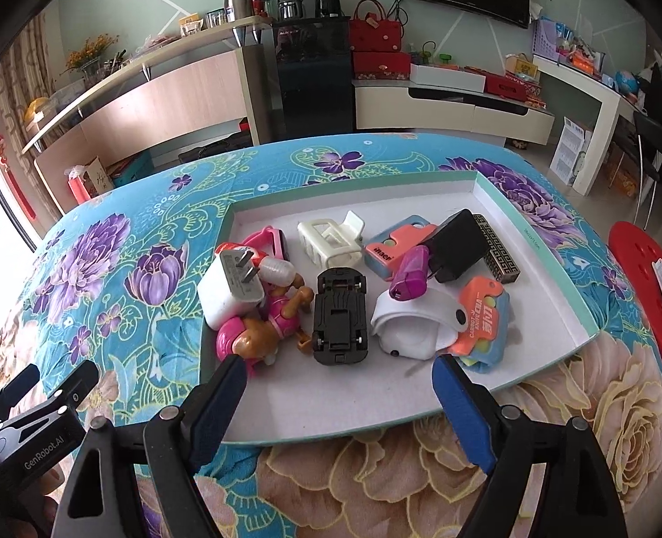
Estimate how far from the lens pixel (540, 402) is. 134 millimetres, roughly.
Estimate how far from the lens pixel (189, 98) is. 1091 millimetres, roughly.
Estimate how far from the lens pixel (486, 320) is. 162 millimetres, roughly.
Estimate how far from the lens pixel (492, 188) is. 261 millimetres, roughly.
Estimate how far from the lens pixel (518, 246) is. 230 millimetres, roughly.
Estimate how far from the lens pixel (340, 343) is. 160 millimetres, roughly.
